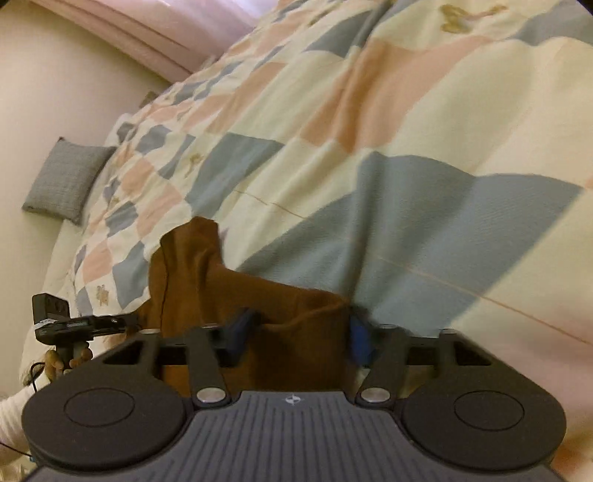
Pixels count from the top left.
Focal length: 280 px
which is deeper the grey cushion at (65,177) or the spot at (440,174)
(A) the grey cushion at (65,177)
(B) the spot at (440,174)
A
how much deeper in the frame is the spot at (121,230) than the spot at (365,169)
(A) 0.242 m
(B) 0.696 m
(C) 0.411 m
C
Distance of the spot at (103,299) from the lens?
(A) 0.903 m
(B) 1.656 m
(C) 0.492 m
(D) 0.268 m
C
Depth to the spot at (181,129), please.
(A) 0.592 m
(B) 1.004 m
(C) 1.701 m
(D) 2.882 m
A
